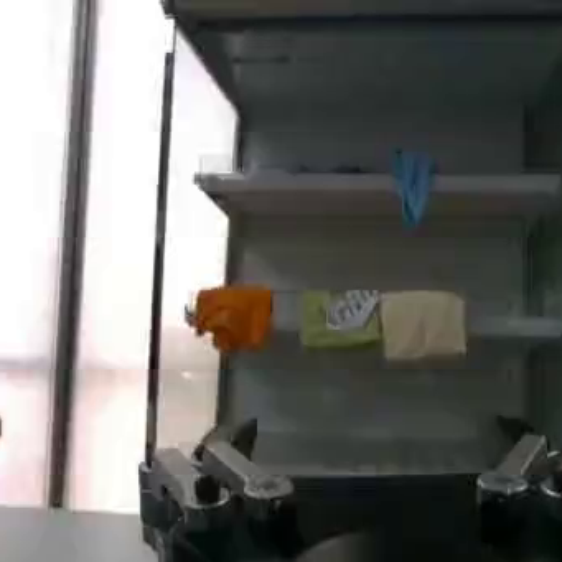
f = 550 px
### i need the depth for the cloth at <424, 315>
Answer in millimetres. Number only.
1260

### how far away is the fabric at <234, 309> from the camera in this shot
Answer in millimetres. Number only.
1283

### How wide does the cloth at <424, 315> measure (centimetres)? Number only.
18.4

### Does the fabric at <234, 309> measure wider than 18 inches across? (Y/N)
N

